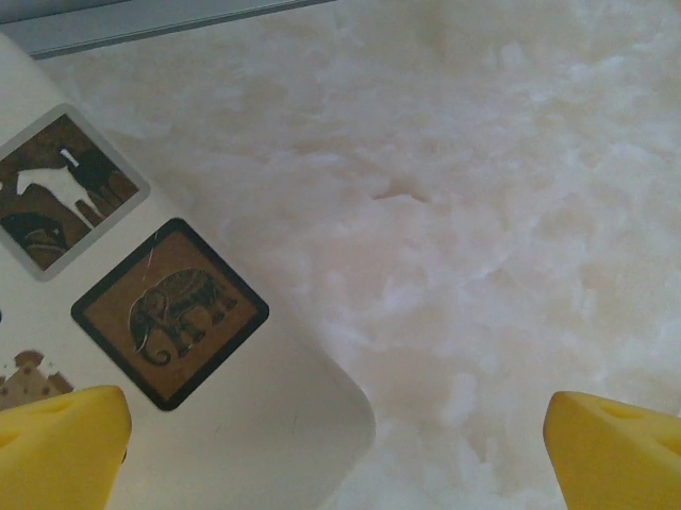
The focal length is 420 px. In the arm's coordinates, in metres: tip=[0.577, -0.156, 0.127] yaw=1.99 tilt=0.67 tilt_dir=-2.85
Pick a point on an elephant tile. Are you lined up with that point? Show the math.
Elephant tile: pixel (170, 310)
Spot straight below the gripper: (329, 399)
Error right in the image: about -0.043 m
Error up in the image: about 0.024 m
Image right, in the arm's axes = (cos(yaw), sin(yaw)) = (cos(1.99), sin(1.99)) = (-0.407, 0.913)
Image up, in the arm's axes = (-sin(yaw), cos(yaw)) = (-0.913, -0.407)
Move = error right * image right + error up * image up = -0.043 * (-0.407, 0.913) + 0.024 * (-0.913, -0.407) = (-0.004, -0.049) m
New position = tip + move = (0.577, -0.156) + (-0.004, -0.049) = (0.573, -0.205) m
Length of the move = sqrt((-0.004)^2 + (-0.049)^2) = 0.049 m
Lined up (within 0.02 m)? 0.049 >= 0.02, so no
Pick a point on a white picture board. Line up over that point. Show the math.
White picture board: pixel (255, 414)
Spot straight below the gripper: (329, 399)
Error right in the image: about -0.019 m
Error up in the image: about -0.004 m
Image right, in the arm's axes = (cos(yaw), sin(yaw)) = (cos(1.99), sin(1.99)) = (-0.407, 0.913)
Image up, in the arm's axes = (-sin(yaw), cos(yaw)) = (-0.913, -0.407)
Move = error right * image right + error up * image up = -0.019 * (-0.407, 0.913) + (-0.004) * (-0.913, -0.407) = (0.011, -0.016) m
New position = tip + move = (0.577, -0.156) + (0.011, -0.016) = (0.588, -0.172) m
Length of the move = sqrt(0.011^2 + (-0.016)^2) = 0.019 m
Lined up before moving (within 0.02 m)? 0.019 < 0.02, so yes
